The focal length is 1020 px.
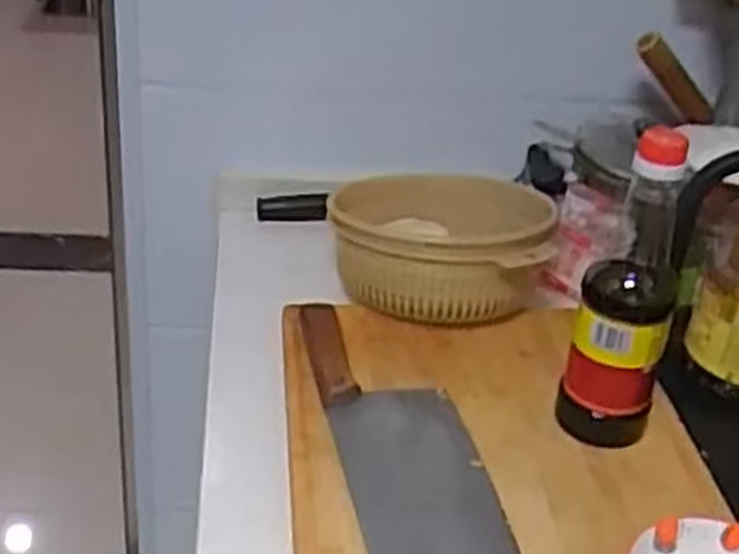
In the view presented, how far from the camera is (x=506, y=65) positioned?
1350 millimetres

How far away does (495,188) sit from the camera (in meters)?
0.990

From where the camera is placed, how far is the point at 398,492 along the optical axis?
0.717 m

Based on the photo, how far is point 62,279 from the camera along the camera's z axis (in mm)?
2373

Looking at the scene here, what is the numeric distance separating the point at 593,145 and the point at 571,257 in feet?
0.378

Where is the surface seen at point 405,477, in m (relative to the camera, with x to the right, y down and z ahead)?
(0.026, 0.143, 0.727)

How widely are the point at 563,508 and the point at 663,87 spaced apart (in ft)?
1.524

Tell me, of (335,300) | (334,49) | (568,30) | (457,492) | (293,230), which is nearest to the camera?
(457,492)

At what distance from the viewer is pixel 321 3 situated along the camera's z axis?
3.714 ft

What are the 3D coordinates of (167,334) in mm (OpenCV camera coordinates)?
(-240, 68, 1195)

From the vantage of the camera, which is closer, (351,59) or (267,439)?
(267,439)

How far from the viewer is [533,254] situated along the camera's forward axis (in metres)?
0.876

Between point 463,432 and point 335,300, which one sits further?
point 335,300

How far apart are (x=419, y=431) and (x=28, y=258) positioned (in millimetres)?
1879

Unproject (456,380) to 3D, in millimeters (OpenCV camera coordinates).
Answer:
(71, 86, 846)

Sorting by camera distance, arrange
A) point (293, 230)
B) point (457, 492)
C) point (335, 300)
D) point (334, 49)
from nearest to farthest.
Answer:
point (457, 492) < point (335, 300) < point (293, 230) < point (334, 49)

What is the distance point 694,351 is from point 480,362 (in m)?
0.172

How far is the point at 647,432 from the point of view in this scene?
0.782 m

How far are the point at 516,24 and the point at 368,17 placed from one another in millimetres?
239

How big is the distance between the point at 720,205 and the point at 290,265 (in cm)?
38.5

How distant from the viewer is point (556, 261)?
38.98 inches

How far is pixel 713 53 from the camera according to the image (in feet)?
3.294
